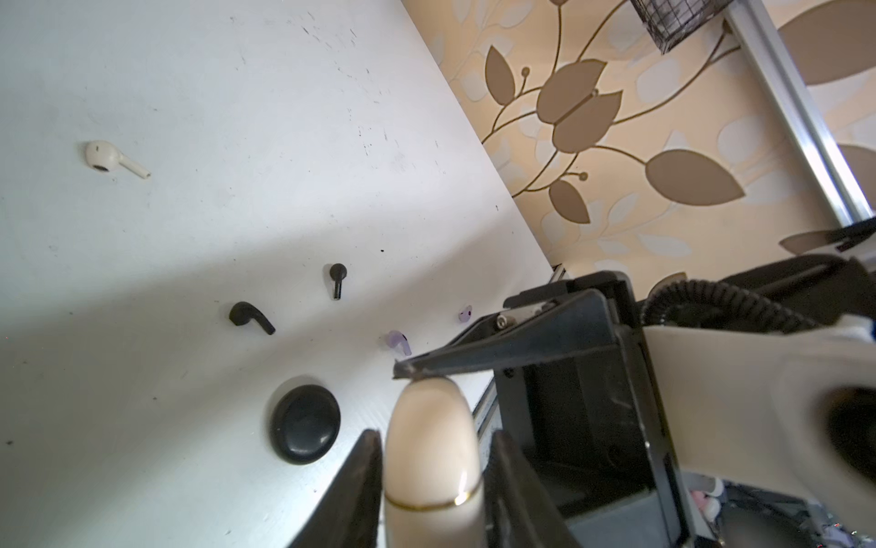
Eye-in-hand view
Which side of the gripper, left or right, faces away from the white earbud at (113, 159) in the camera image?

right

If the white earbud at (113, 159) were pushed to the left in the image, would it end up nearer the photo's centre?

no

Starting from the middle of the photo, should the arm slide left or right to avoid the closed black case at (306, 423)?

right

